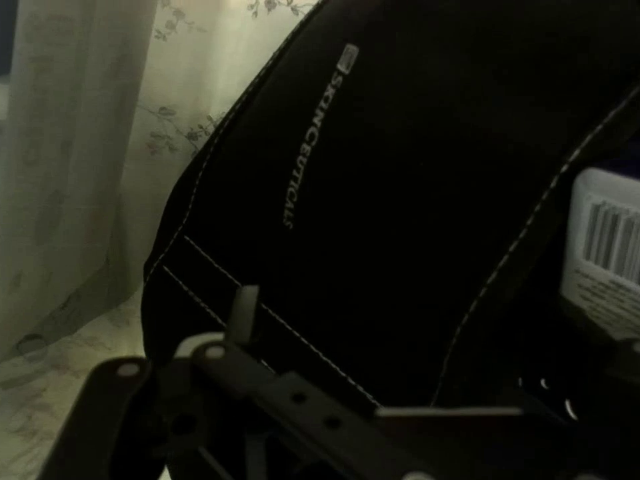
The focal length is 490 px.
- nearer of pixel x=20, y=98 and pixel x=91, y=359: pixel x=20, y=98
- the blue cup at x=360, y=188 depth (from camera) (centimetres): no blue cup visible
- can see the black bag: true
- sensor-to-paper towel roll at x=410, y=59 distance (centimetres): can't see any paper towel roll
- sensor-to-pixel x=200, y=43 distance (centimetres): 31.2
